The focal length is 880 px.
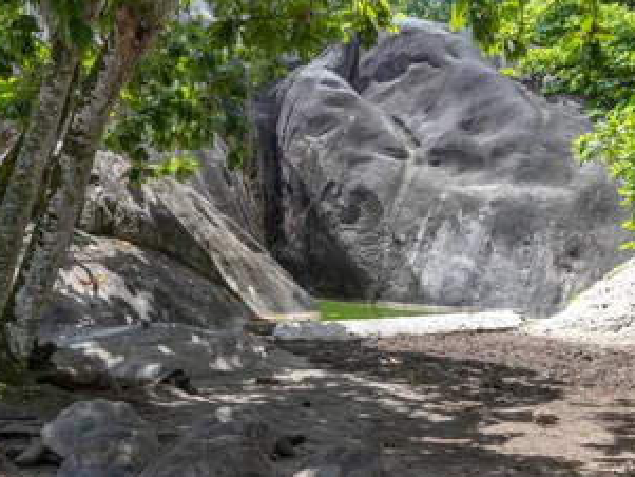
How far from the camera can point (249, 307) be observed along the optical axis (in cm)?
1535

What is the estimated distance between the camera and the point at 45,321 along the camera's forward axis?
36.6 ft

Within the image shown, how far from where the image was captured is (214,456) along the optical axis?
14.4ft

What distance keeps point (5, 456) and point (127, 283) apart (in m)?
6.63

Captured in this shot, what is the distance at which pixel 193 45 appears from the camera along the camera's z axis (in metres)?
10.1

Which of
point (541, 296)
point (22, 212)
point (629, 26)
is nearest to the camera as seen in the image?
point (22, 212)

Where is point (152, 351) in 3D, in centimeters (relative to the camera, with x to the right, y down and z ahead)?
(-172, 118, 926)

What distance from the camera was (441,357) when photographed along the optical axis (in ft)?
37.6

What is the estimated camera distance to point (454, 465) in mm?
6091

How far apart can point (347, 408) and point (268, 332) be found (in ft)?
15.7

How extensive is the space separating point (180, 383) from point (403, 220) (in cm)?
1448

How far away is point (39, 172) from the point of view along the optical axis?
7064mm

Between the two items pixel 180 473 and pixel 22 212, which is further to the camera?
pixel 22 212

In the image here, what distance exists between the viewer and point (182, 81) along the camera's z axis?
10.5 meters

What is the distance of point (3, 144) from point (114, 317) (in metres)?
2.71

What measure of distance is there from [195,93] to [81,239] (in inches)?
150

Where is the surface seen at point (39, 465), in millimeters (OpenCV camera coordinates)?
(-1858, 1515, 5926)

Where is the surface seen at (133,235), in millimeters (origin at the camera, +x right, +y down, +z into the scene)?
(-2893, -50, 13953)

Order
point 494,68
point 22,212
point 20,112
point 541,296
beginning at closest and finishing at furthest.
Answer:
1. point 22,212
2. point 20,112
3. point 541,296
4. point 494,68

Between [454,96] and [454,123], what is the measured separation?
1.12 m

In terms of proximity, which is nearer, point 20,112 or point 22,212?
point 22,212

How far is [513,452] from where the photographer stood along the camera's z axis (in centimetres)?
645
